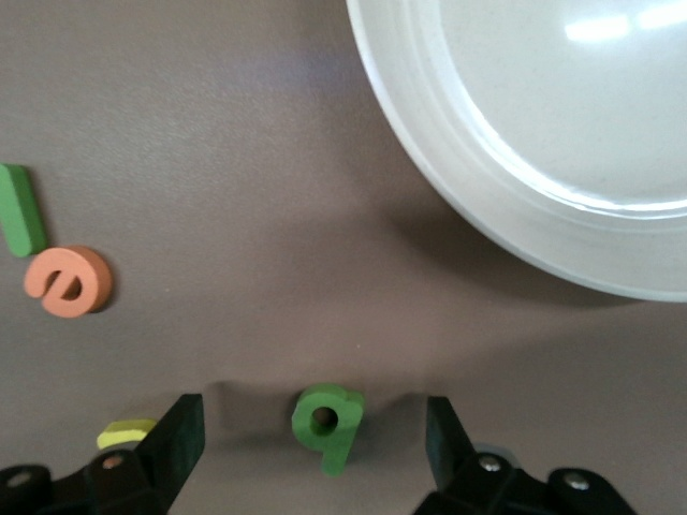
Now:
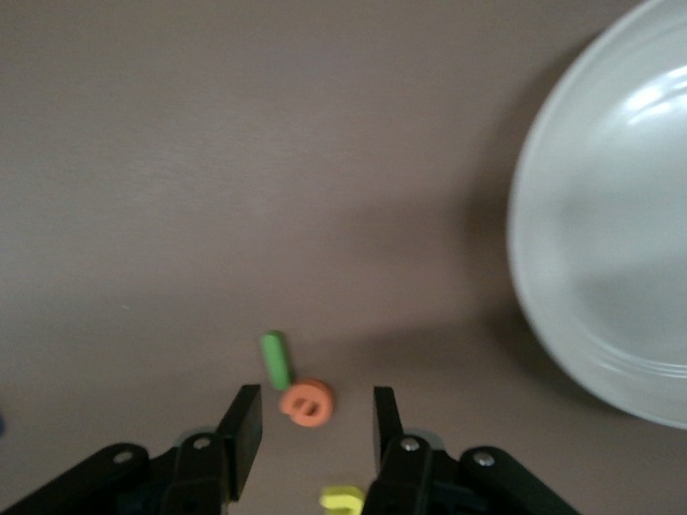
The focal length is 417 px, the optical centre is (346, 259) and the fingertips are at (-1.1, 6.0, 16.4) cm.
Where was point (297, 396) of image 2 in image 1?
[51, 269]
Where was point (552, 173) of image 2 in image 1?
out of view
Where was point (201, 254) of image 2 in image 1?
out of view
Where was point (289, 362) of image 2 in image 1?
[38, 216]
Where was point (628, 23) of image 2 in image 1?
out of view
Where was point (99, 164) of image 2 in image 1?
out of view
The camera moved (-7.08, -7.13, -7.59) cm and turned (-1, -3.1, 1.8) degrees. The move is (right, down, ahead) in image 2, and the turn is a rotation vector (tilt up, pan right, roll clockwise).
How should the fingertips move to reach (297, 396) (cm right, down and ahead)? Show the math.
Match in image 1: (51, 269)
Lens distortion: small
Without the rotation = (51, 269) rotated by (1, 3.1, -1.8) degrees = (84, 270)
Shift in x = 84 - 297 = -213 px
Pixels from centre = 84 - 346 = -262 px
Depth = (focal length * move right - pixels from centre * move ahead) / shift = (417 * (-7.08) - (-262) * (-7.59)) / (-213) = (-2952.36 - 1988.58) / (-213) = -4940.94 / (-213) = 23.2 cm
Right of the camera = (x - centre x) * depth / focal length = (297 - 346) * 23.2 / 417 = -2.7 cm
Down from the camera = (y - centre y) * depth / focal length = (396 - 259) * 23.2 / 417 = 7.6 cm
Offset = (right, down, depth) - fingertips = (-2.7, 7.6, 23.2) - (-1.1, 6.0, 16.4) = (-1.6, 1.6, 6.8) cm
If I closed now, would that point be between the fingertips? no
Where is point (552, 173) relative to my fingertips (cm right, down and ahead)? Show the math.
Match in image 1: out of view, so can't triangulate
Depth by eye ≈ 18.9 cm
Right of the camera = (x - centre x) * depth / focal length = (552 - 346) * 18.9 / 417 = 9.3 cm
Down from the camera = (y - centre y) * depth / focal length = (173 - 259) * 18.9 / 417 = -3.9 cm
Offset = (right, down, depth) - fingertips = (9.3, -3.9, 18.9) - (-1.1, 6.0, 16.4) = (10.4, -9.9, 2.5) cm
If I closed now, would that point be between the fingertips? no
